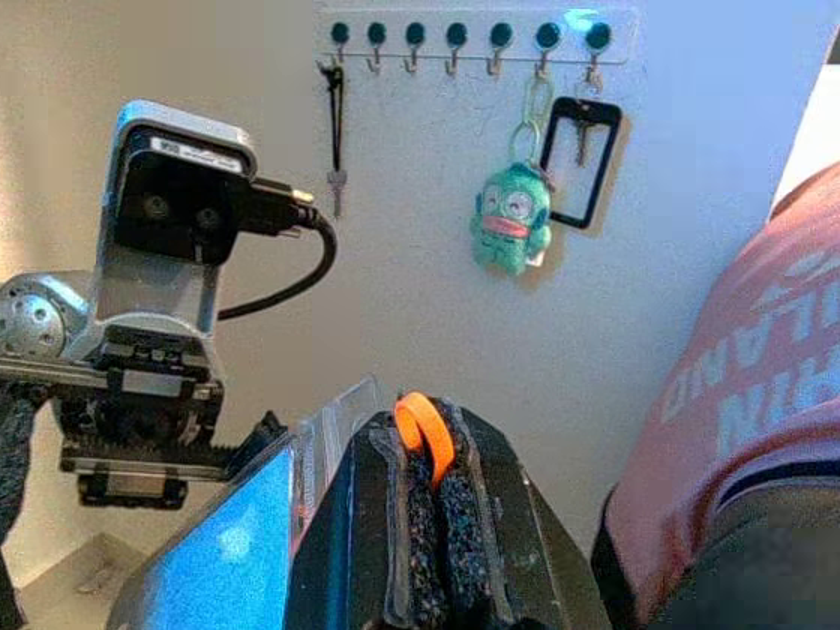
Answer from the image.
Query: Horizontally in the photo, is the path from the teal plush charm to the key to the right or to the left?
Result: left
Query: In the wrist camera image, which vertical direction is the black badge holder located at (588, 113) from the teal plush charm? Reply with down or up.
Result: up
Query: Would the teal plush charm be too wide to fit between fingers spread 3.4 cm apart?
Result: yes
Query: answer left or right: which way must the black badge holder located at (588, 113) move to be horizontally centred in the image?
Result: left
